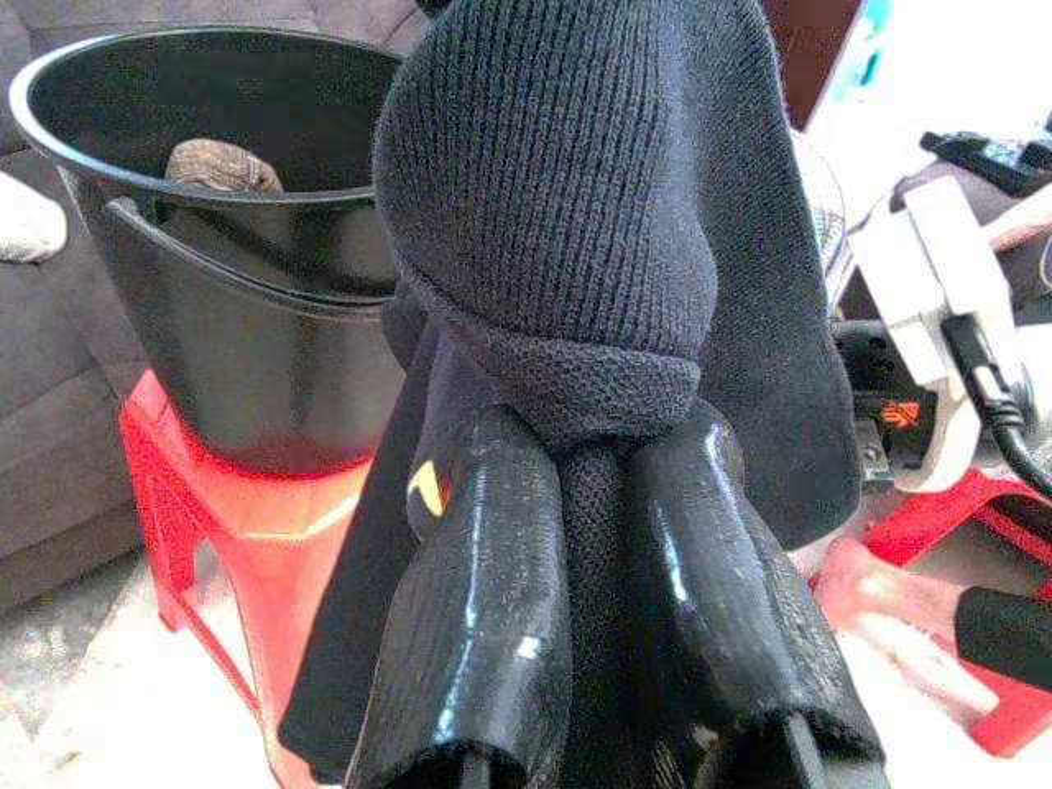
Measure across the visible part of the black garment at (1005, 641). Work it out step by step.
Physical size ≈ 9.5 cm
Edges: (999, 671), (1015, 596)
Size in the image = √((1015 − 999)² + (671 − 596)²) = 77 px
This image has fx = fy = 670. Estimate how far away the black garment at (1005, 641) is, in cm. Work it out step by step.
Depth = focal length × physical size / size in the image = 670 × 9.5 / 77 = 82.7 cm
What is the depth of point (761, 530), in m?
0.066
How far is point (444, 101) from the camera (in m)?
0.078
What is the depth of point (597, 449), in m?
0.079
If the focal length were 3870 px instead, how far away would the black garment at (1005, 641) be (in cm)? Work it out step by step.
Depth = focal length × physical size / size in the image = 3870 × 9.5 / 77 = 477.5 cm
